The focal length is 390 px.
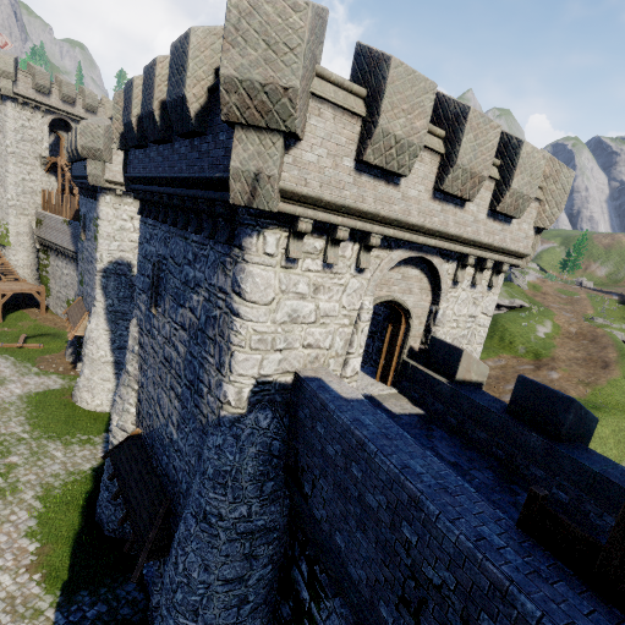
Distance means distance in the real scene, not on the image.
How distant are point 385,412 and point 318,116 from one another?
708cm

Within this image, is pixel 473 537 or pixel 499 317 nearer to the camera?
pixel 473 537

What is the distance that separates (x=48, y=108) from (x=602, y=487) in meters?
52.9

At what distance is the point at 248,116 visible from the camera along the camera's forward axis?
6969mm

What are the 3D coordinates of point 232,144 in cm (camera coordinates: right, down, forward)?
(-139, -293, 721)

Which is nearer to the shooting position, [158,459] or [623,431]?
[158,459]

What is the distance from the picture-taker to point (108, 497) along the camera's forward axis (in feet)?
53.8

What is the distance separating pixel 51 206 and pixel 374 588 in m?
47.5

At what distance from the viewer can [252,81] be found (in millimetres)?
6692

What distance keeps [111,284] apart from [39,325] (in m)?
19.4

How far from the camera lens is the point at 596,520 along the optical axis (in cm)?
669

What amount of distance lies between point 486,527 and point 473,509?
1.13 ft

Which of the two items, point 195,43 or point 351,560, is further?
point 195,43

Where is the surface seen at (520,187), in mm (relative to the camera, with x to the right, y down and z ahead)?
(5735, -3394, 10857)

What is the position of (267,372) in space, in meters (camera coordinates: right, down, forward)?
(-1.03, 1.40, 8.95)

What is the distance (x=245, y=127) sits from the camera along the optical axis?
7.13 meters

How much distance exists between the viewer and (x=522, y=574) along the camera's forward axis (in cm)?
409

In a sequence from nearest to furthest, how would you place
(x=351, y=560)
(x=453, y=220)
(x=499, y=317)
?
(x=351, y=560)
(x=453, y=220)
(x=499, y=317)

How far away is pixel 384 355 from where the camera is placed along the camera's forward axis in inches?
486

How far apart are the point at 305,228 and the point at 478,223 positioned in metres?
5.74

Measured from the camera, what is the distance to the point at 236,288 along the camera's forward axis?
27.8ft

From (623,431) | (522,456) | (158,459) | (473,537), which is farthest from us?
(623,431)

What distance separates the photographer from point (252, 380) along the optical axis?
8.79 m
